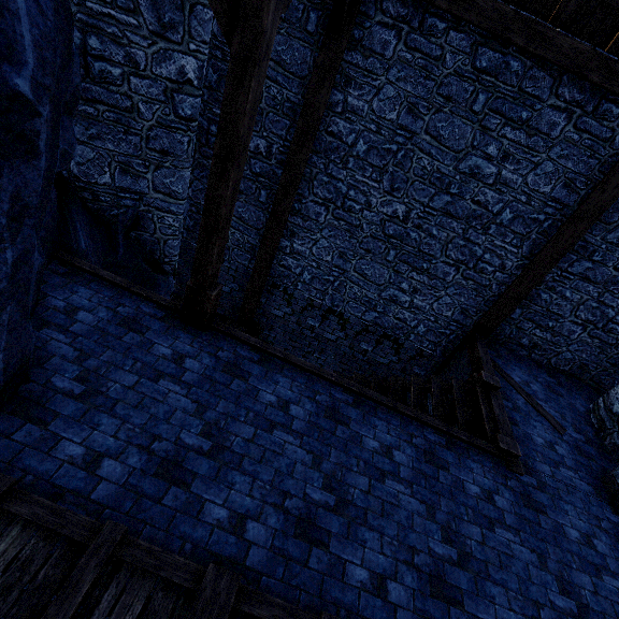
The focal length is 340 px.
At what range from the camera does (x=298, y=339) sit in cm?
921

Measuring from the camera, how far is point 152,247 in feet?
22.6

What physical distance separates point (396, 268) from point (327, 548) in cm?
552

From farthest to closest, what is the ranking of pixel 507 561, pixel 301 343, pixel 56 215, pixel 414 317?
pixel 301 343 → pixel 414 317 → pixel 56 215 → pixel 507 561

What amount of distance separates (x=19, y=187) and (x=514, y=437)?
23.3 ft

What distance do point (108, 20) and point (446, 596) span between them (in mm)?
7914

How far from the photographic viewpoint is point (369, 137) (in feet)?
20.6

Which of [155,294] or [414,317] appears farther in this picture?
[414,317]

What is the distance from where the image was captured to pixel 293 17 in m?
5.62

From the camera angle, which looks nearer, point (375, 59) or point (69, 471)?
point (69, 471)

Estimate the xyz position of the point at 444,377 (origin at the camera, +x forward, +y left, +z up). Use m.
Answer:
(8.29, -3.28, -1.67)

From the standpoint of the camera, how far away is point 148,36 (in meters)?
4.81

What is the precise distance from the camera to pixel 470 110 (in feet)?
18.7

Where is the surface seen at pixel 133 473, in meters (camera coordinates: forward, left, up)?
(3.31, 1.69, -1.58)

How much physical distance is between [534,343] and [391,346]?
315cm

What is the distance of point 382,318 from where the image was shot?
824 centimetres

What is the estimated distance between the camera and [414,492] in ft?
13.7

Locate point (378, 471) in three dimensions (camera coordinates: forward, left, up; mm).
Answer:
(4245, -865, -2019)

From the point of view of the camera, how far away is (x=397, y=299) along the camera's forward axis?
788cm

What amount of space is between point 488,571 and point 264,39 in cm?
580

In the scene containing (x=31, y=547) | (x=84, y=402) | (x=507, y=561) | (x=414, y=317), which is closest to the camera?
(x=31, y=547)

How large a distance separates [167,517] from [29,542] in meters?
0.99

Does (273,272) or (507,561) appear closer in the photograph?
(507,561)
